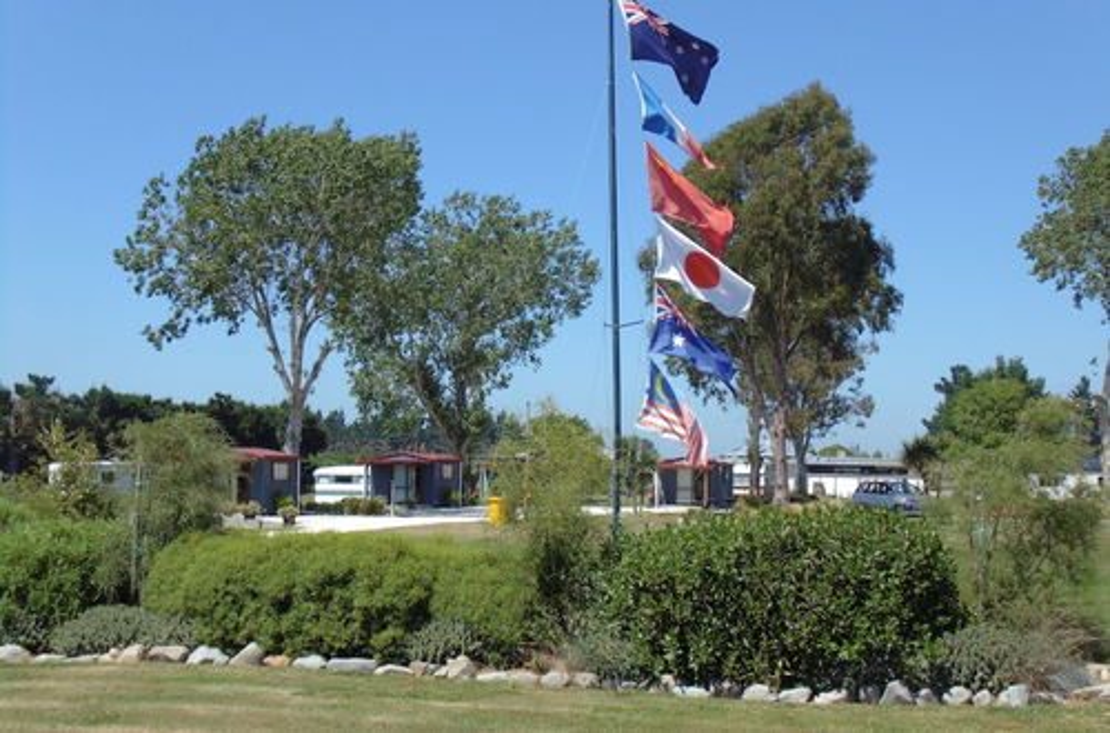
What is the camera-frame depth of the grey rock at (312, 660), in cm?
1057.0
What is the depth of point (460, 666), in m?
10.266
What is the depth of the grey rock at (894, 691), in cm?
939.8
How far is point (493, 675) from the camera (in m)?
10.195
